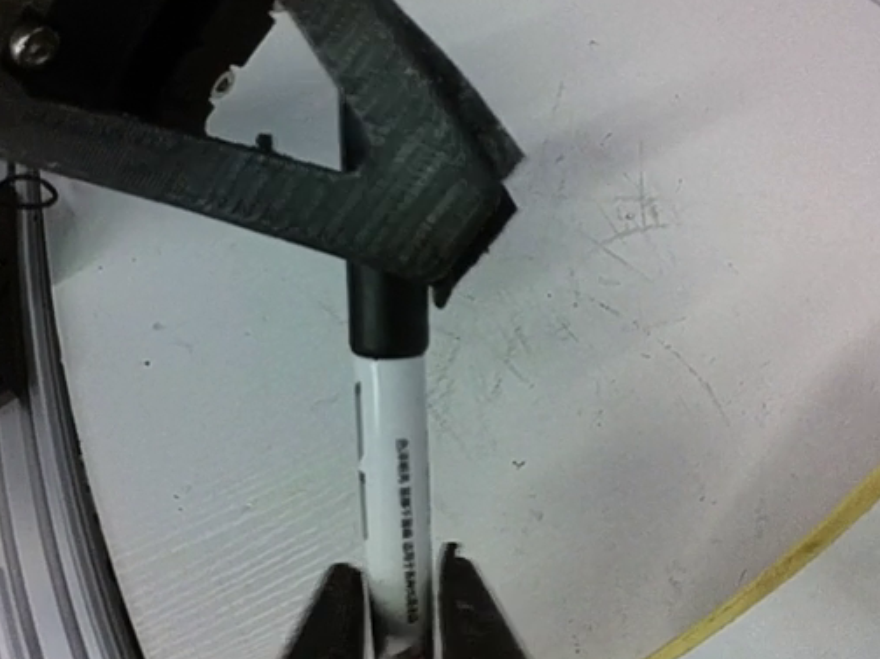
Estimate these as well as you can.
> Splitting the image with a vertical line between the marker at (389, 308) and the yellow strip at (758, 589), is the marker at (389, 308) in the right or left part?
Left
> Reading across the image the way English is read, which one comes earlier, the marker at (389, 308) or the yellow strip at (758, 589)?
The marker
